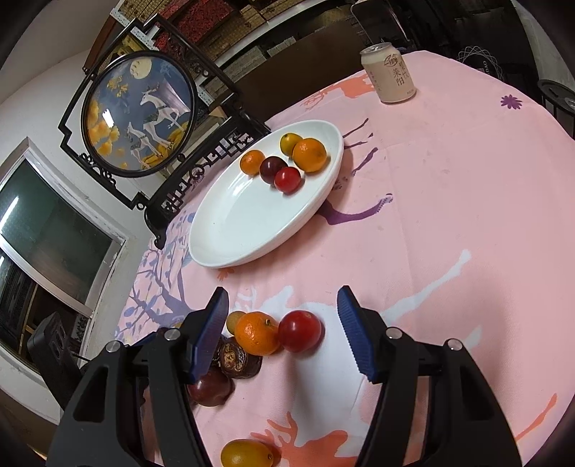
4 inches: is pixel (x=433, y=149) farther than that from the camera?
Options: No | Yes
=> Yes
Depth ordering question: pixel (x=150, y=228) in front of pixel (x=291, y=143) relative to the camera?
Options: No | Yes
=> No
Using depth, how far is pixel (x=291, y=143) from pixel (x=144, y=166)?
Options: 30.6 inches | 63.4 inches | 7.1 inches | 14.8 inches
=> 14.8 inches
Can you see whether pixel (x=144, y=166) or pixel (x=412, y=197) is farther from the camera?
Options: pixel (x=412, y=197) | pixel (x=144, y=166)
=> pixel (x=144, y=166)
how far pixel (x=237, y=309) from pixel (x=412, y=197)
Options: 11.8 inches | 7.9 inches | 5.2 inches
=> 7.9 inches
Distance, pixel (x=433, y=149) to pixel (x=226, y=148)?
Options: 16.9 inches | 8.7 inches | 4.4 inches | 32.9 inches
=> 16.9 inches
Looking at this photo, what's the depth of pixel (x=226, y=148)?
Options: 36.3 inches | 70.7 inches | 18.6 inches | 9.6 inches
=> 18.6 inches
